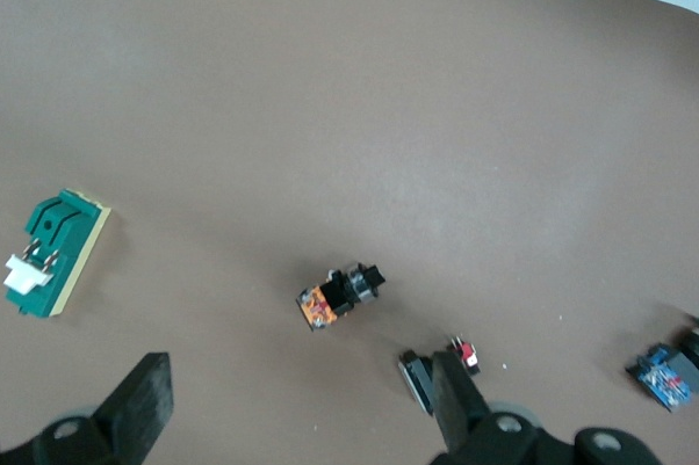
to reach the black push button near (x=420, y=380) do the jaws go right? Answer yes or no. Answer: yes
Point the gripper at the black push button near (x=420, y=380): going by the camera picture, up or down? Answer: down
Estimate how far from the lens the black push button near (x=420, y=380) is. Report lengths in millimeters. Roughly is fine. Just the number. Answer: 382
